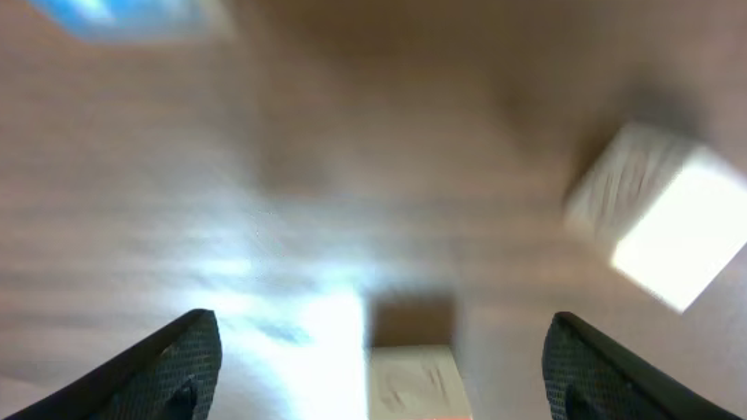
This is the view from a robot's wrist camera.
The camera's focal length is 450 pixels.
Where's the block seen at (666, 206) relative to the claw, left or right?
The block seen at (666, 206)? right.

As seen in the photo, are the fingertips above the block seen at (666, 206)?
No.

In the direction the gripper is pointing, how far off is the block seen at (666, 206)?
Roughly 3.1 cm.

